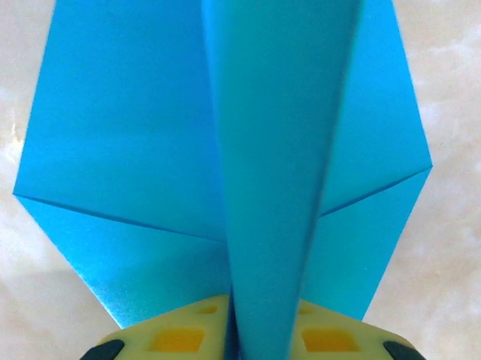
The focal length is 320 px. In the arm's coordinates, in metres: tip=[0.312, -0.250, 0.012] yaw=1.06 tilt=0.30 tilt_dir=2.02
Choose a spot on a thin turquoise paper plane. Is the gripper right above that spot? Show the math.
Thin turquoise paper plane: pixel (145, 175)
Where the gripper would land: (253, 308)
Offset right in the picture ~ -0.028 m
Offset up in the picture ~ 0.042 m
Picture right, in the arm's axes = (cos(yaw), sin(yaw)) = (cos(1.06), sin(1.06)) = (0.489, 0.872)
Picture up, in the arm's axes = (-sin(yaw), cos(yaw)) = (-0.872, 0.489)
Move = offset right * picture right + offset up * picture up = -0.028 * (0.489, 0.872) + 0.042 * (-0.872, 0.489) = (-0.050, -0.004) m
New position = tip + move = (0.312, -0.250) + (-0.050, -0.004) = (0.262, -0.254) m
Distance to move = sqrt((-0.050)**2 + (-0.004)**2) = 0.050 m
Lined up (within 0.02 m)? 0.050 >= 0.02, so no
